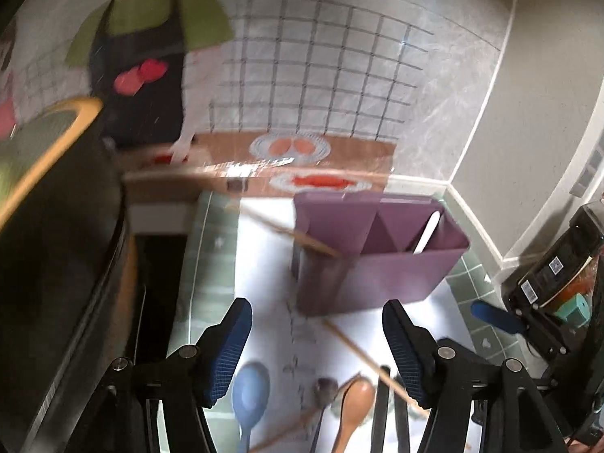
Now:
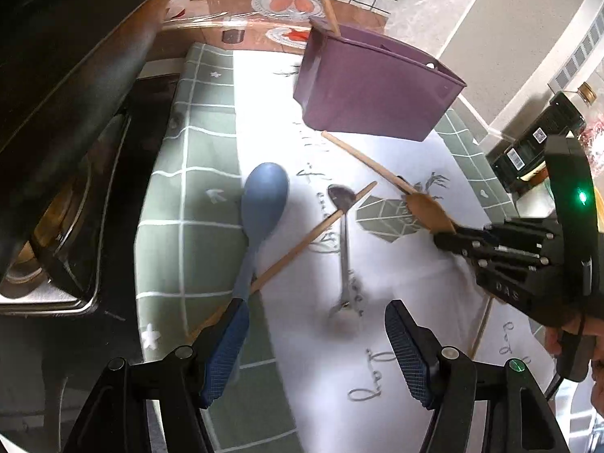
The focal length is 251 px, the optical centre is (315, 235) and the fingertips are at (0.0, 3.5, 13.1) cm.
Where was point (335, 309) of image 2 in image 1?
out of view
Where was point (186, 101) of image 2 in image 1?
[190, 283]
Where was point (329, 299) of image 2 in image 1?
out of view
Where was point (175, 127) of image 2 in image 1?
[181, 311]
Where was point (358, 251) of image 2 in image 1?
[327, 439]
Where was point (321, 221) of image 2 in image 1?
[298, 415]
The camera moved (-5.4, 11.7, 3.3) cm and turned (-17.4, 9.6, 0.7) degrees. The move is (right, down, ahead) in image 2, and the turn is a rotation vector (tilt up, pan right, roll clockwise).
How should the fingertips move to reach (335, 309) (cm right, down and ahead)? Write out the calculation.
Same point in image 1: out of view, so can't triangulate
Depth by eye ≈ 16.3 cm
Right of the camera ≈ 1.3 cm
Down from the camera ≈ 5.0 cm
From the fingertips = (right, down, depth) − fingertips = (1.3, 5.0, 16.3) − (0.0, 3.5, 13.1) = (1.3, 1.5, 3.2) cm
Between the fingers? no
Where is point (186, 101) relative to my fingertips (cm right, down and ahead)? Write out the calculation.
Same point in image 1: (190, 283)
Lens distortion: too large to triangulate
Depth by eye ≈ 20.0 cm
Right of the camera ≈ -13.0 cm
Down from the camera ≈ -13.4 cm
From the fingertips = (right, down, depth) − fingertips = (-13.0, -13.4, 20.0) − (0.0, 3.5, 13.1) = (-13.0, -16.9, 6.9) cm
Between the fingers? no
